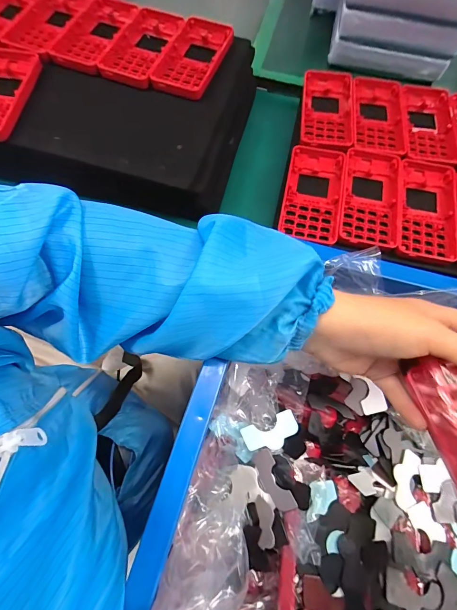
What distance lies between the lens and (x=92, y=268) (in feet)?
0.683

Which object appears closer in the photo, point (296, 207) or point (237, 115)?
point (296, 207)

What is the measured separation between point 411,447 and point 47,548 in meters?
0.328

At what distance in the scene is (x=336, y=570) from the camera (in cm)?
25.7

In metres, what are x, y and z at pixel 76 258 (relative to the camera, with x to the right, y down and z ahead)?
(-0.100, -0.031, 0.198)

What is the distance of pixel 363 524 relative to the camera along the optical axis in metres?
0.276

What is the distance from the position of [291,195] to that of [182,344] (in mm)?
221

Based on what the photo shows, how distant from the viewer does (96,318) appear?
22.5 centimetres

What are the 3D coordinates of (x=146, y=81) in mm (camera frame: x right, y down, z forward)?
(-93, -252, 340)

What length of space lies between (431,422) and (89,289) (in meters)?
0.255

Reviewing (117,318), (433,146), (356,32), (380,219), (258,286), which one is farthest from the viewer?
(356,32)

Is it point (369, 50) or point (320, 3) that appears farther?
point (320, 3)

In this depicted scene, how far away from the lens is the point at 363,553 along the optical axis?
26.9 centimetres

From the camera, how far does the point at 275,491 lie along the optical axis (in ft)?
0.968

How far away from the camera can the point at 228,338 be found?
209mm

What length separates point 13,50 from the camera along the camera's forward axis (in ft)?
1.134

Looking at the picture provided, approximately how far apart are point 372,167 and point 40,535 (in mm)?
444

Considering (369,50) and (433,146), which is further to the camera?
(369,50)

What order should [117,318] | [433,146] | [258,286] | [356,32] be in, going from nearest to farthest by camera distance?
[258,286] → [117,318] → [433,146] → [356,32]

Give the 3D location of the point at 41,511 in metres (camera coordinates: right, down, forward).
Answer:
(-0.111, 0.123, 0.178)

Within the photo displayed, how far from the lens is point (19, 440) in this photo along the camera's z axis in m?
0.153

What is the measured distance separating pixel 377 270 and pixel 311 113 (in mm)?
232

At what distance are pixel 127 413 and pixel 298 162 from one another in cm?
39.7
